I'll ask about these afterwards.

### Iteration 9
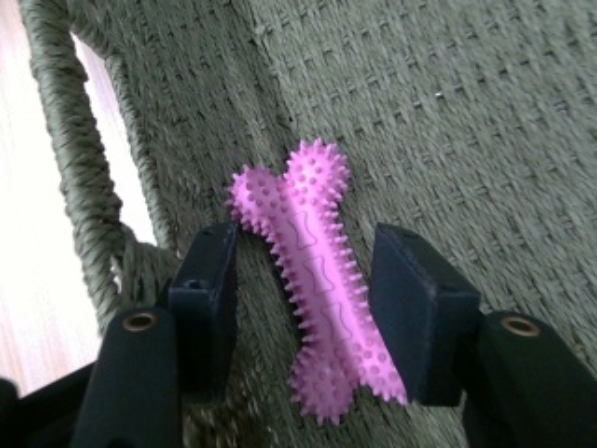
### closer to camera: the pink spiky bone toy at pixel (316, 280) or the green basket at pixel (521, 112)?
pink spiky bone toy


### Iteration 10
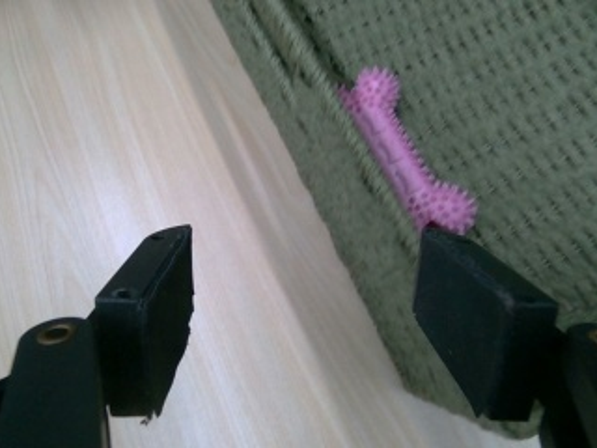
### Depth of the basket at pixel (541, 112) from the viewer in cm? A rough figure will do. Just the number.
28

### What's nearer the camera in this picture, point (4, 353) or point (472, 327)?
point (472, 327)

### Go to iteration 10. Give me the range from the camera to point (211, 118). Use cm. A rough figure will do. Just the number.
29

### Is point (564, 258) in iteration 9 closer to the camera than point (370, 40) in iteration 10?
yes

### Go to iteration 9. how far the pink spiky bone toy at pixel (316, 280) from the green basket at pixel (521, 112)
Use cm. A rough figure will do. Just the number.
13

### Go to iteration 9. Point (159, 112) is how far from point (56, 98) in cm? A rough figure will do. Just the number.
9

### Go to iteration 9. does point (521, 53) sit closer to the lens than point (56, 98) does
no

